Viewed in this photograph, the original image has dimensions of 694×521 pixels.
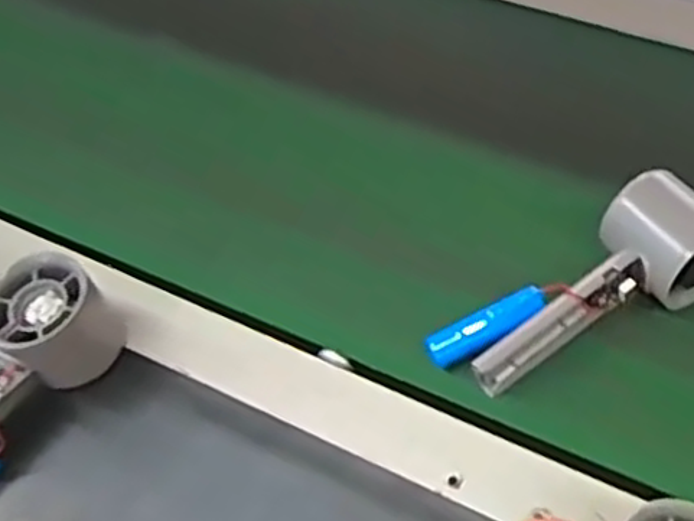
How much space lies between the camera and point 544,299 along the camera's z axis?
47.2cm

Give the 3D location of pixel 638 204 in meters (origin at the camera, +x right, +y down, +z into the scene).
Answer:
(0.155, -0.030, 0.466)

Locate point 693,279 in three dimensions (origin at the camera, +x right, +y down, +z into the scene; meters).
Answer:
(0.187, 0.010, 0.472)

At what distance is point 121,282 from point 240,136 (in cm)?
117.8

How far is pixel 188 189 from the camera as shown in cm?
171.0

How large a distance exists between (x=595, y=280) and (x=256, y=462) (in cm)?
20.2

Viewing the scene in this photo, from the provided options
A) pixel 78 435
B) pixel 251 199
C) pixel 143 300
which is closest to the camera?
pixel 78 435

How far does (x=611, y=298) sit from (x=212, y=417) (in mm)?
221

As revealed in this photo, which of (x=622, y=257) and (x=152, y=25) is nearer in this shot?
(x=622, y=257)

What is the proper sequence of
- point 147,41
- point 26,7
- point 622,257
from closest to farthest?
point 622,257 < point 26,7 < point 147,41

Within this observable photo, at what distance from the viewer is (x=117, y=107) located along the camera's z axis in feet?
5.022

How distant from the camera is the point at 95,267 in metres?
0.563

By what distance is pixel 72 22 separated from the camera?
142.6 centimetres

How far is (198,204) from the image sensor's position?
1.733 metres

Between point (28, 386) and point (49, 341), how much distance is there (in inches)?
1.10

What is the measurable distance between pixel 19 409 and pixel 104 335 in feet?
0.187

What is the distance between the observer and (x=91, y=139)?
1526 millimetres

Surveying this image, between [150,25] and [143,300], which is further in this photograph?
[150,25]

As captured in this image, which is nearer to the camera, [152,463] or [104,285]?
[152,463]

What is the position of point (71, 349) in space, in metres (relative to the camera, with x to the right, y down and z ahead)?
(-0.146, 0.048, 0.521)

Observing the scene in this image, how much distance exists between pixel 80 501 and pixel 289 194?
52.53 inches

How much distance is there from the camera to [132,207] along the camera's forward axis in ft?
5.410

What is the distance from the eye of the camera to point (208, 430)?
19.68 inches
